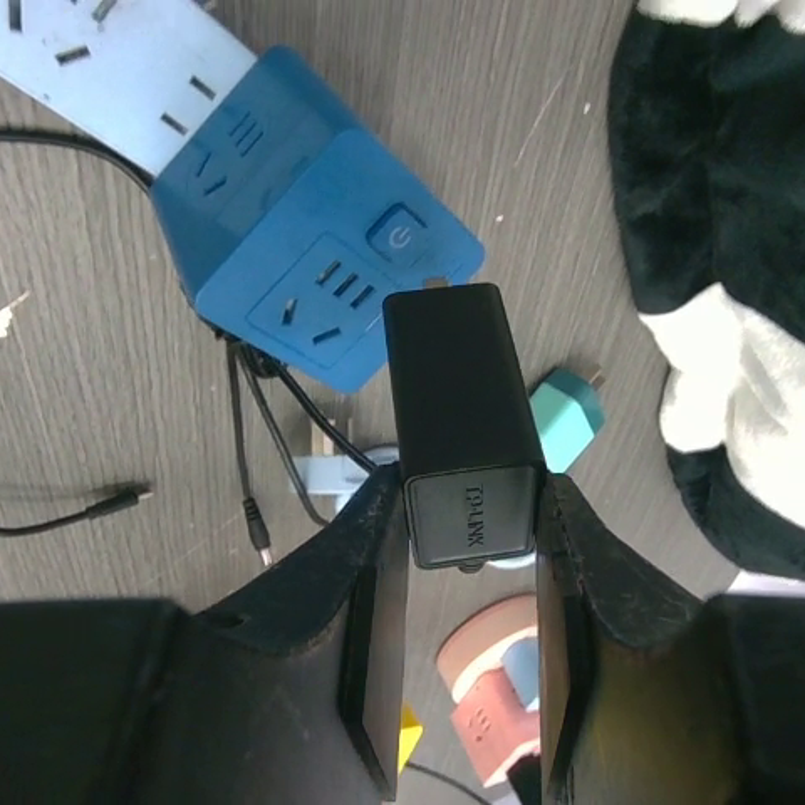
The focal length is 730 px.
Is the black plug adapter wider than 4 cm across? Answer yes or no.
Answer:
no
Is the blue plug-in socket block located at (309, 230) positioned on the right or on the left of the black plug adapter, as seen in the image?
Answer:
left
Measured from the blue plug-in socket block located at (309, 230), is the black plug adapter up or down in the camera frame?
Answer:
down
